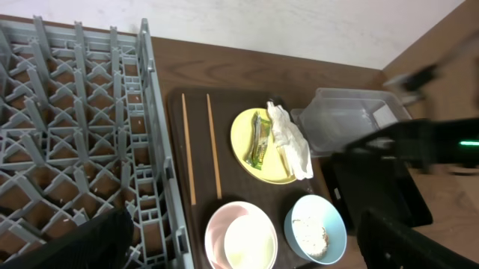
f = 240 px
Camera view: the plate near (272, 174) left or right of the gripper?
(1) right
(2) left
(1) right

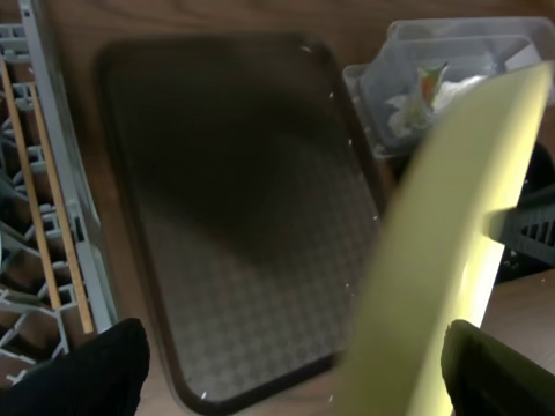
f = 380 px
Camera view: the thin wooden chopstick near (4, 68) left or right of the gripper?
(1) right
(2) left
(2) left

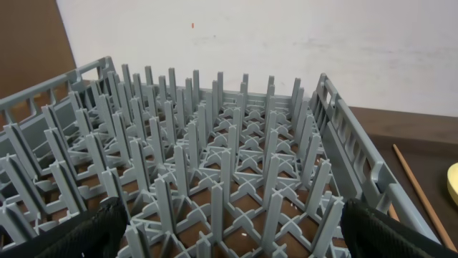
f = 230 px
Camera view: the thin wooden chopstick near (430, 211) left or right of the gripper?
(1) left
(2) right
(2) right

